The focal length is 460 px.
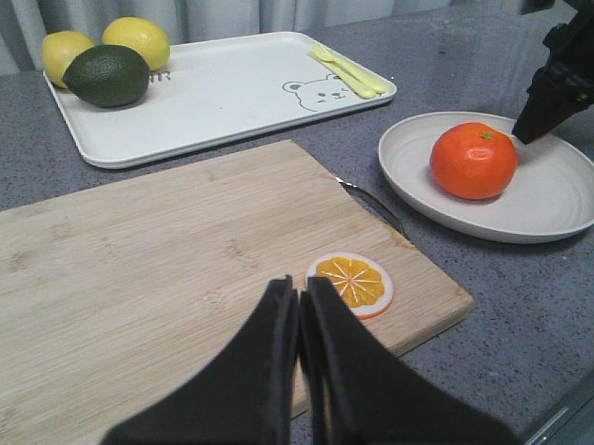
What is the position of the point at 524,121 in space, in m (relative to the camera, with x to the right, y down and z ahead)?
(0.229, -0.102, 0.461)

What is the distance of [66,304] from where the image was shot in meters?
0.289

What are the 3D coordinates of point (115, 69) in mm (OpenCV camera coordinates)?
(-189, -159, 476)

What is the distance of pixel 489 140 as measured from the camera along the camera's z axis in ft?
1.304

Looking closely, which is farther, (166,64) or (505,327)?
(166,64)

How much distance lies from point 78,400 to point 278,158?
25.9 centimetres

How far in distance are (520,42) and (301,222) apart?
2.146 feet

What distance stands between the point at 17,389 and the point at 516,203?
0.403 m

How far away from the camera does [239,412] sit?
0.212 ft

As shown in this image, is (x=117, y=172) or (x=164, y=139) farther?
(x=164, y=139)

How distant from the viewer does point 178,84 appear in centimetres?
57.5

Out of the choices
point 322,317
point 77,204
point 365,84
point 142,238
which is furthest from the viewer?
point 365,84

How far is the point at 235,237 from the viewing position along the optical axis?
343 mm

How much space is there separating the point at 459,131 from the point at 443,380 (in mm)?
228

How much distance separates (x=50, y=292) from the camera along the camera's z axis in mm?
295

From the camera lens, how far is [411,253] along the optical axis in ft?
1.112

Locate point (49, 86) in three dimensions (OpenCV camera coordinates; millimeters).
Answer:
(-298, -163, 553)

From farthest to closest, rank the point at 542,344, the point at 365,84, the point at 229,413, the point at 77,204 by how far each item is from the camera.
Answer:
the point at 365,84 → the point at 77,204 → the point at 542,344 → the point at 229,413

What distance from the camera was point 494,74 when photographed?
66.9 cm

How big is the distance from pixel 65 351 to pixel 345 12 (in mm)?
772

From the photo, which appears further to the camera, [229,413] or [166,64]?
[166,64]

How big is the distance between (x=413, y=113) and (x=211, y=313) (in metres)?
0.382

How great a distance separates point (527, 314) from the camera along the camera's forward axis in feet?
1.057
